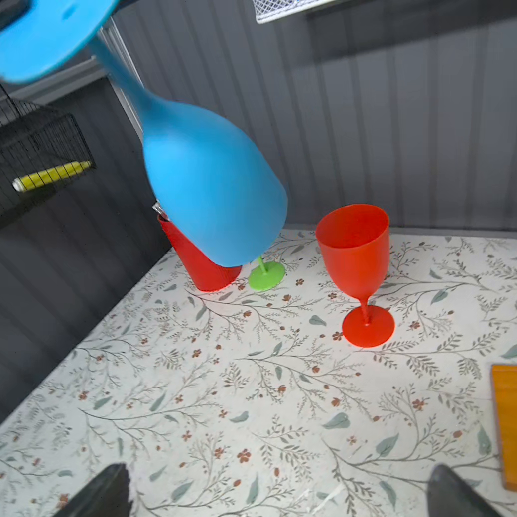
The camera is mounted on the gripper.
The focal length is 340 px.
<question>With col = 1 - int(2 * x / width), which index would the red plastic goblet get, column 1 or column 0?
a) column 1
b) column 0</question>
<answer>b) column 0</answer>
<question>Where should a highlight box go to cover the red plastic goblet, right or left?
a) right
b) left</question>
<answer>a) right</answer>
